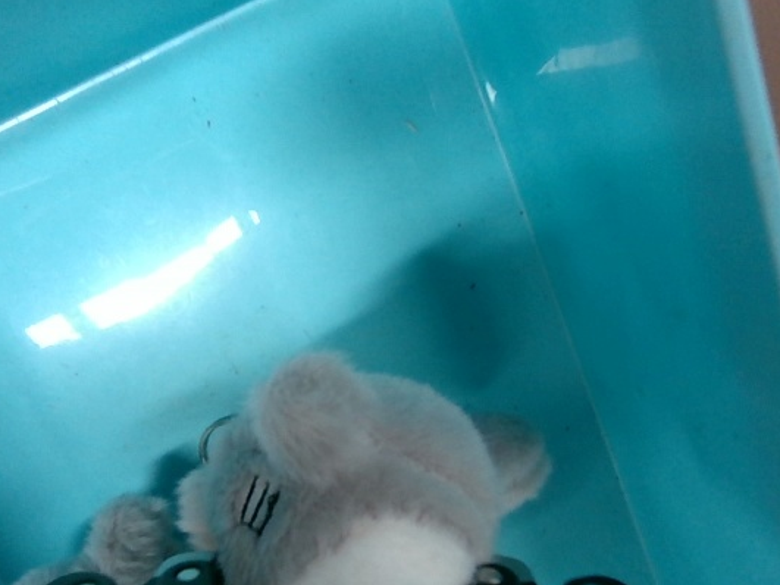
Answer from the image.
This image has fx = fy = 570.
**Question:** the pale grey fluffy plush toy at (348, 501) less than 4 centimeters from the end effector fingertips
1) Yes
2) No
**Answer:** 2) No

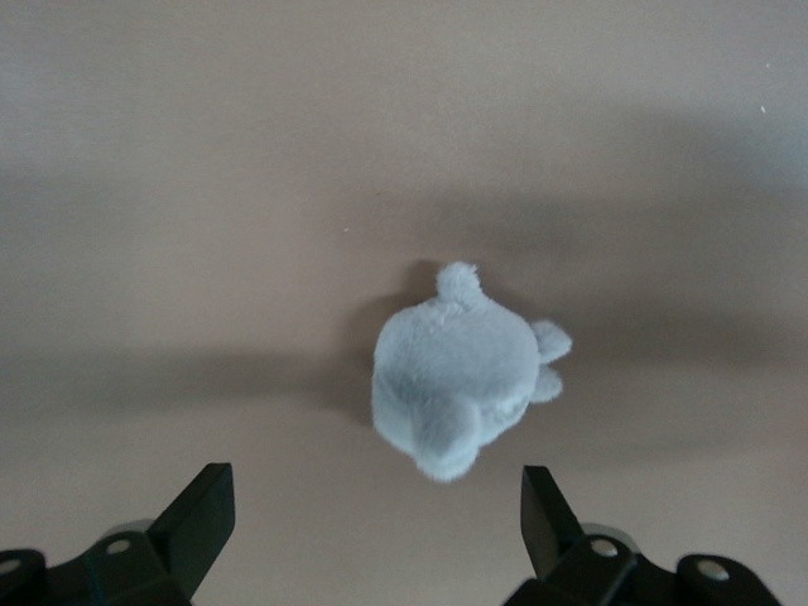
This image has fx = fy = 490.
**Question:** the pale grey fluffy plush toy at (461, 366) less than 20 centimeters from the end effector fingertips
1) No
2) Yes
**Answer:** 2) Yes

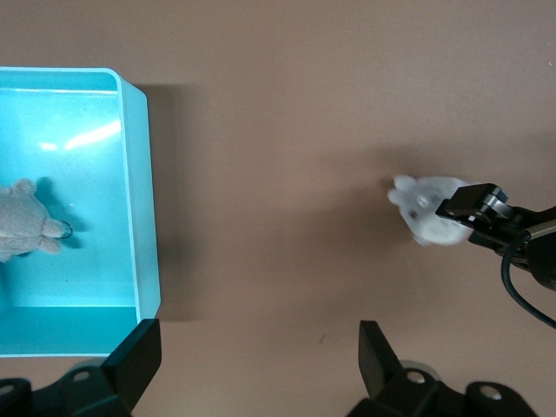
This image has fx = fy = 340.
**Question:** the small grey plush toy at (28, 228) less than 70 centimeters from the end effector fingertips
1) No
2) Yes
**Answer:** 2) Yes

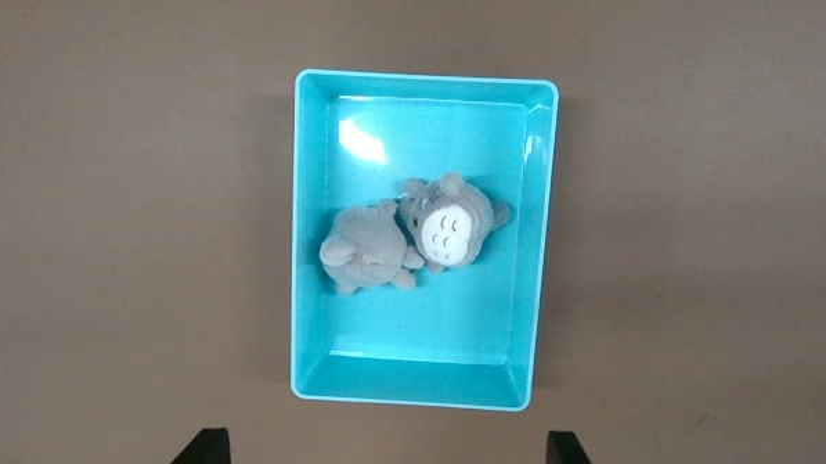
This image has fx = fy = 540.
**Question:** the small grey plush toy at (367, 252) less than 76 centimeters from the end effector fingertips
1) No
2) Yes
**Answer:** 2) Yes

